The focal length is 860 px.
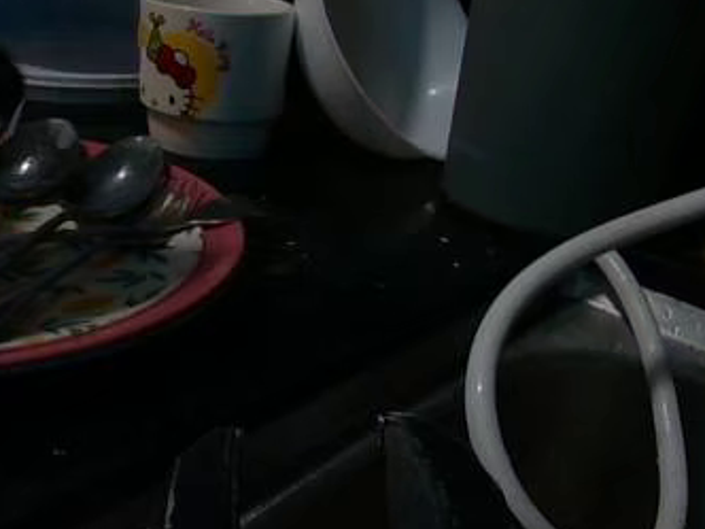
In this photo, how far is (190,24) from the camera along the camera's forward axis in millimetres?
439

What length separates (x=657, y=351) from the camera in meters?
0.402

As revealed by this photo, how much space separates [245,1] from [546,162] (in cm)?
19.5

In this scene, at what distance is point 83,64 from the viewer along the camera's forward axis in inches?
21.00

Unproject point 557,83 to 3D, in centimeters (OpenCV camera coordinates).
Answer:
(9.4, -8.2, 40.9)

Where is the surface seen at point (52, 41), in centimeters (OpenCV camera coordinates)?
(-19.2, -14.3, 53.6)

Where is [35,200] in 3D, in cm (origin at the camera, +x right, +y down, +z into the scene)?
(-13.5, -2.7, 35.1)

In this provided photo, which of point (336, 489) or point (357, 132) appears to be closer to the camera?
point (336, 489)

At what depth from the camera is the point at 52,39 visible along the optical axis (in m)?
0.536

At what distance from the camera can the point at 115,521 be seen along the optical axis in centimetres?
23.1

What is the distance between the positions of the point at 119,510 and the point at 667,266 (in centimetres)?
30.7

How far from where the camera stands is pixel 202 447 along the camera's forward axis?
0.099 metres

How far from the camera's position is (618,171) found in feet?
1.384

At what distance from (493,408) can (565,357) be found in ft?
0.347

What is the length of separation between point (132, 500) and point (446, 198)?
10.97 inches

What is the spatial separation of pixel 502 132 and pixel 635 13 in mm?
77

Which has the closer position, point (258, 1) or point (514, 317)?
point (514, 317)

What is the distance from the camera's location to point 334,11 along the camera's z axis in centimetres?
51.5

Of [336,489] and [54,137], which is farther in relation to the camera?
[54,137]

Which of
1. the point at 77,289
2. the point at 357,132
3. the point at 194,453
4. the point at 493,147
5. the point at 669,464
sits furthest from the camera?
the point at 357,132

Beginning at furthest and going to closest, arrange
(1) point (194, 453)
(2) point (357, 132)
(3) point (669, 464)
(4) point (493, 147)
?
(2) point (357, 132), (4) point (493, 147), (3) point (669, 464), (1) point (194, 453)

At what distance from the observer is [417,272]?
388 millimetres

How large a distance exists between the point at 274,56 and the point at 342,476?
25.1 centimetres
